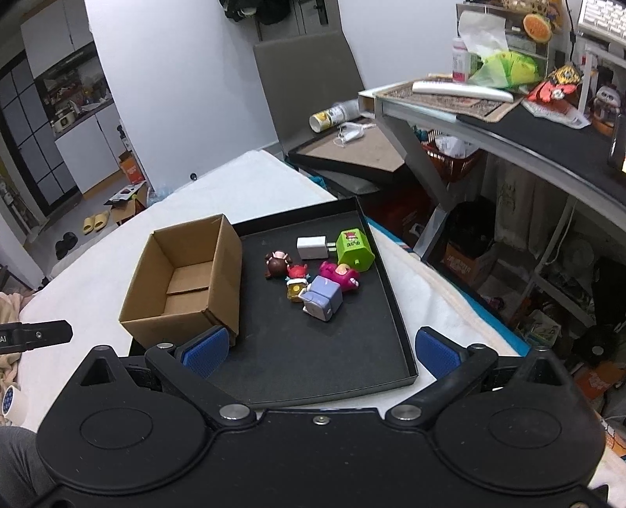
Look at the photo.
By what amount is the surface at column 139, row 147 deeper than the surface at column 450, row 348 (mm)?
roughly 1242mm
Which has the lower depth value, the surface at column 133, row 115 or the surface at column 378, row 58?
the surface at column 378, row 58
Please tell me the depth of the surface at column 354, row 349 as seen from the camera. Give it in mm.
roughly 370mm
